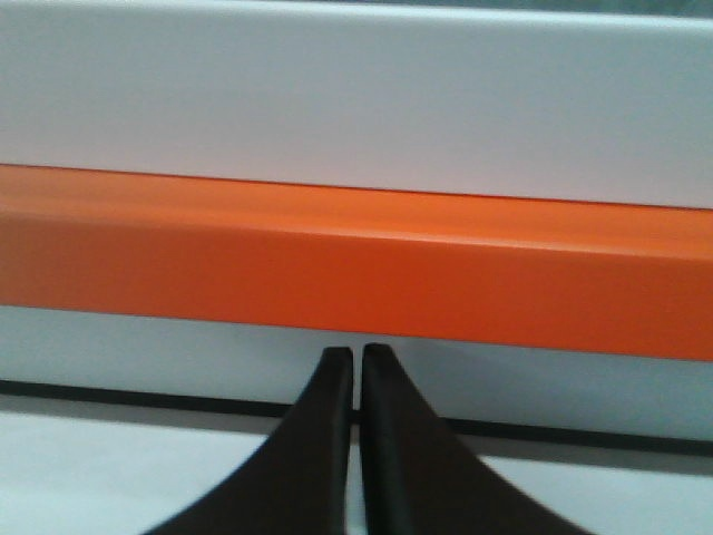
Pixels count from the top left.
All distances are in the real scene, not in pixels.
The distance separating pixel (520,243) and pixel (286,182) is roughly 5.3 centimetres.
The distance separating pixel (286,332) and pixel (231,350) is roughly 2.2 centimetres.
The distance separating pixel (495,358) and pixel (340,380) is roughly 6.2 centimetres.
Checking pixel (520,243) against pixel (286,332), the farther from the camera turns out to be pixel (286,332).
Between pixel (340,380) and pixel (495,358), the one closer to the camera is pixel (340,380).
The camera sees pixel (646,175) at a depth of 11.5 centimetres.
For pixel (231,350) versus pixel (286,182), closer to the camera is pixel (286,182).
